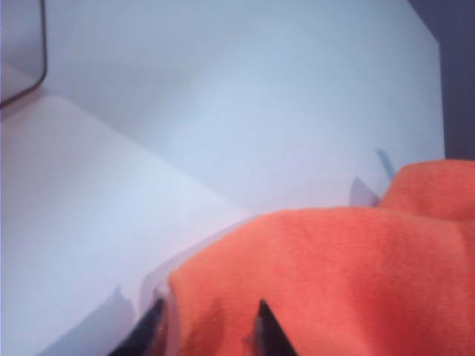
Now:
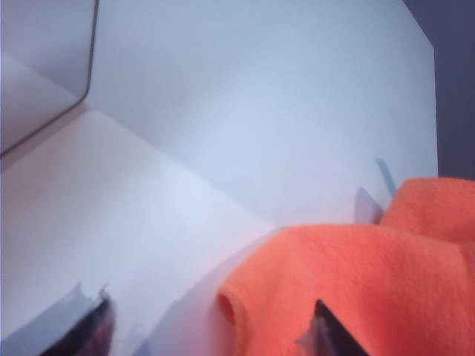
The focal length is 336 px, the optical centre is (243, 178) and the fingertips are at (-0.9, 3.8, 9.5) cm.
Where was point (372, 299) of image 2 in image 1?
[362, 286]
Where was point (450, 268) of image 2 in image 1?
[447, 247]
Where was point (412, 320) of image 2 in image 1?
[406, 306]
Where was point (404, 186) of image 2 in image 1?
[400, 172]
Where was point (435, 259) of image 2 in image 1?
[431, 238]
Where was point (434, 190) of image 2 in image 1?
[430, 173]
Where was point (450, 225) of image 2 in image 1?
[449, 208]
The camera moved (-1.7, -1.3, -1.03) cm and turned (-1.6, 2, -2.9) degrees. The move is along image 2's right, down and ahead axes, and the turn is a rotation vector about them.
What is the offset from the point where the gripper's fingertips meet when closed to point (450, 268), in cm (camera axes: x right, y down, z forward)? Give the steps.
Same point in image 1: (447, 247)
Lens distortion: small
Without the rotation = (447, 247) rotated by (1.6, -2, 2.9) degrees = (427, 246)
Parallax in x = 427 - 450 = -23 px
Pixels from centre = 427 - 243 = 184 px
Depth = (focal length × move right - pixels from centre × move ahead) / parallax = (336 × (-1.7) - 184 × (-1.03)) / (-23) = (-571.2 - (-189.52)) / (-23) = -381.68 / (-23) = 16.6 cm
Right of the camera = (x - centre x) × depth / focal length = (450 - 243) × 16.6 / 336 = 10.2 cm
Down from the camera = (y - centre y) × depth / focal length = (268 - 178) × 16.6 / 336 = 4.4 cm
Offset = (right, down, depth) - fingertips = (10.2, 4.4, 16.6) - (-0.9, 3.8, 9.5) = (11.1, 0.6, 7.1) cm
Would the fingertips close on that exact spot? no
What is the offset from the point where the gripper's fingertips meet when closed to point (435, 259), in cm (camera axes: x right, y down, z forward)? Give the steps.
Same point in image 1: (431, 238)
Lens distortion: small
Without the rotation = (431, 238) rotated by (1.6, -2, 2.9) degrees = (412, 236)
Parallax in x = 412 - 435 = -23 px
Pixels from centre = 412 - 243 = 169 px
Depth = (focal length × move right - pixels from centre × move ahead) / parallax = (336 × (-1.7) - 169 × (-1.03)) / (-23) = (-571.2 - (-174.07)) / (-23) = -397.13 / (-23) = 17.3 cm
Right of the camera = (x - centre x) × depth / focal length = (435 - 243) × 17.3 / 336 = 9.9 cm
Down from the camera = (y - centre y) × depth / focal length = (259 - 178) × 17.3 / 336 = 4.2 cm
Offset = (right, down, depth) - fingertips = (9.9, 4.2, 17.3) - (-0.9, 3.8, 9.5) = (10.8, 0.4, 7.8) cm
Would the fingertips close on that exact spot? no
